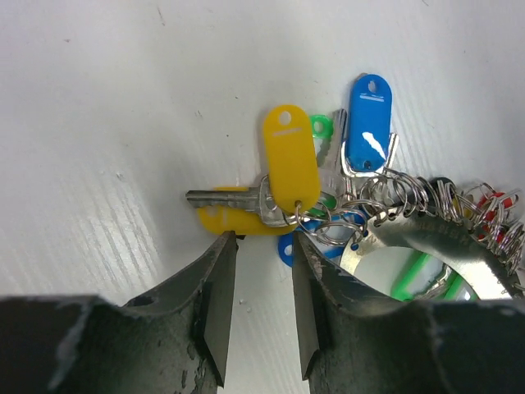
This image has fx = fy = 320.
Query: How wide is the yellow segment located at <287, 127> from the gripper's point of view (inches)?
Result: Best guess: 0.8 inches.
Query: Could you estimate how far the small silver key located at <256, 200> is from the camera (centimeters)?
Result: Its depth is about 14.7 centimeters.
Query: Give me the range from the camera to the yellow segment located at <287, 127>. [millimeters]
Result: I'd say 146 millimeters.
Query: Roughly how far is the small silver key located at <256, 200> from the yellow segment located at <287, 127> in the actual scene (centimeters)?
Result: Looks like 3.6 centimeters.
